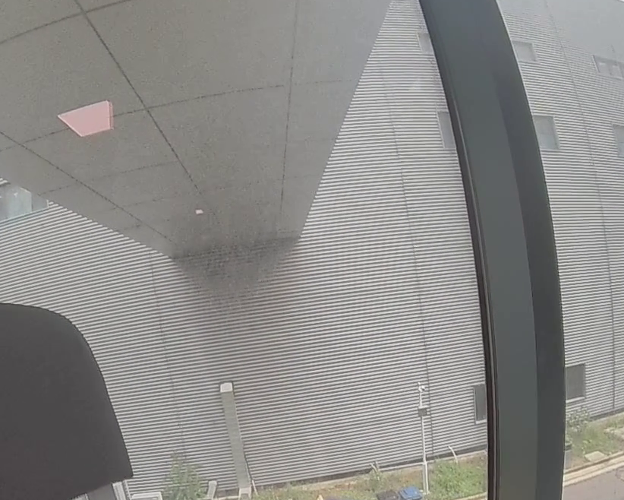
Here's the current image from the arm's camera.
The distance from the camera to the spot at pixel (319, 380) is 28.7 inches.
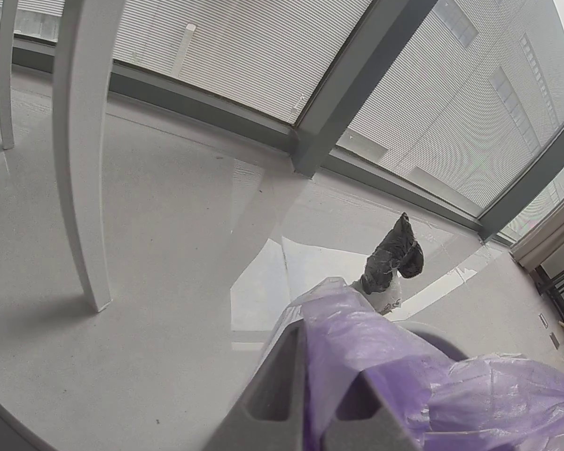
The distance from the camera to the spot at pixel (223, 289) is 14.9 inches.
